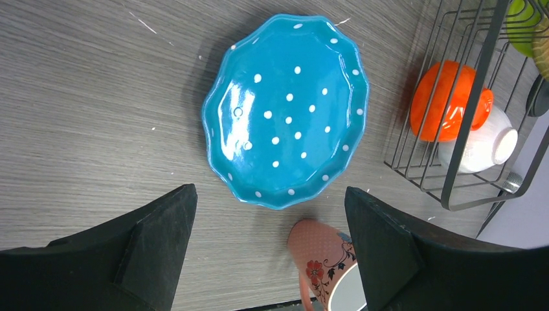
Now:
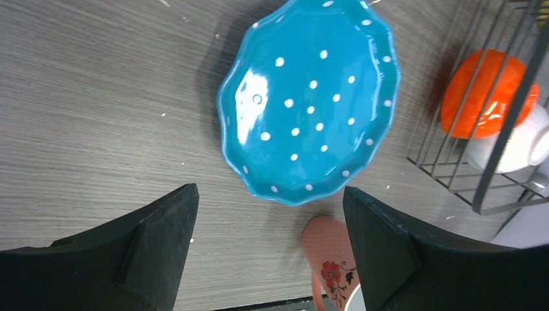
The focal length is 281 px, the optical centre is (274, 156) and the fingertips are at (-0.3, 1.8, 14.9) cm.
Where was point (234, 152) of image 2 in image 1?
[220, 161]
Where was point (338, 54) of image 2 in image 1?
[310, 69]
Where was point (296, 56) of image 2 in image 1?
[272, 72]
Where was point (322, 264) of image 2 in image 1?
[306, 263]
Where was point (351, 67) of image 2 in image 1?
[324, 80]
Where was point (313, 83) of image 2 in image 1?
[289, 96]
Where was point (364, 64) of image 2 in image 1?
[335, 77]
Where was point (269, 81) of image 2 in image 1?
[248, 95]
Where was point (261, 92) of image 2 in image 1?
[241, 105]
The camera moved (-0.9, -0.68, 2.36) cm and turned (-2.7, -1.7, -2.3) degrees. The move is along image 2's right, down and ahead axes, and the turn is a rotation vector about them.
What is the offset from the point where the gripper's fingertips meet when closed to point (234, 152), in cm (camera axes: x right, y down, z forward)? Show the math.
Match in image 1: (220, 161)
Lens distortion: small
Corrected for the turn = (220, 161) rotated by (2.7, 1.7, 2.3) degrees = (229, 146)
Disparity in y = 146 − 152 = -6 px, too small to triangulate
Depth by eye ≈ 23.9 cm
Right of the camera = (x − centre x) × depth ÷ focal length = (234 − 274) × 23.9 ÷ 281 = -3.4 cm
Down from the camera = (y − centre y) × depth ÷ focal length = (152 − 156) × 23.9 ÷ 281 = -0.3 cm
Offset = (right, down, depth) − fingertips = (-3.4, -0.3, 23.9) − (-0.3, 1.8, 14.9) = (-3.1, -2.1, 9.0) cm
Between the fingers? no
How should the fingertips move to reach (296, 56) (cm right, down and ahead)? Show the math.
Match in image 1: (272, 72)
Lens distortion: small
Corrected for the turn = (272, 72) rotated by (2.7, 1.7, 2.3) degrees = (284, 57)
Disparity in x = 284 − 296 = -12 px
Pixels from centre = 284 − 274 = 10 px
Depth = (focal length × move right − pixels from centre × move ahead) ÷ disparity = (281 × (-0.9) − 10 × 2.36) ÷ (-12) = (-252.9 − 23.6) ÷ (-12) = -276.5 ÷ (-12) = 23.0 cm
Right of the camera = (x − centre x) × depth ÷ focal length = (296 − 274) × 23.0 ÷ 281 = 1.8 cm
Down from the camera = (y − centre y) × depth ÷ focal length = (56 − 156) × 23.0 ÷ 281 = -8.2 cm
Offset = (right, down, depth) − fingertips = (1.8, -8.2, 23.0) − (-0.3, 1.8, 14.9) = (2.1, -10.0, 8.1) cm
Between the fingers? no
